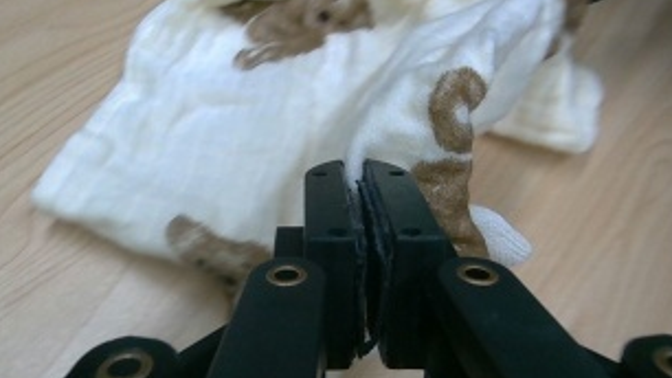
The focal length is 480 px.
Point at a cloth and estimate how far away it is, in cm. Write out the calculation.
Location: (295, 110)
Edge pixels: (87, 123), (600, 94)
Apparent size = √((600 − 87)² + (123 − 94)²) = 514 px
Real size ≈ 22.3 cm
Depth = focal length × real size ÷ apparent size = 480 × 22.3 ÷ 514 = 20.8 cm
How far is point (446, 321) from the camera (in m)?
0.071
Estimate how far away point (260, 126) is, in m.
0.188
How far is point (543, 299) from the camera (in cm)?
16.5
